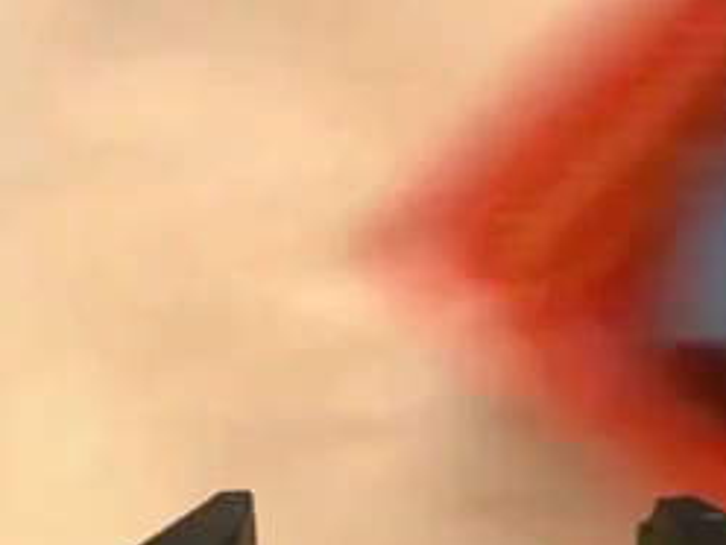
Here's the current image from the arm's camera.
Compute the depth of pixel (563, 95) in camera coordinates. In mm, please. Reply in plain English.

The distance between the lens and pixel (563, 95) is 250 millimetres.

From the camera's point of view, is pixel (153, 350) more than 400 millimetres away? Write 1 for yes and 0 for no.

0

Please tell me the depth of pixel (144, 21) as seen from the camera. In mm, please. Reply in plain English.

Pixel (144, 21) sits 291 millimetres from the camera.

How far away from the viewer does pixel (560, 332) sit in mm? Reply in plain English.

From the viewpoint of this photo, pixel (560, 332) is 213 millimetres away.

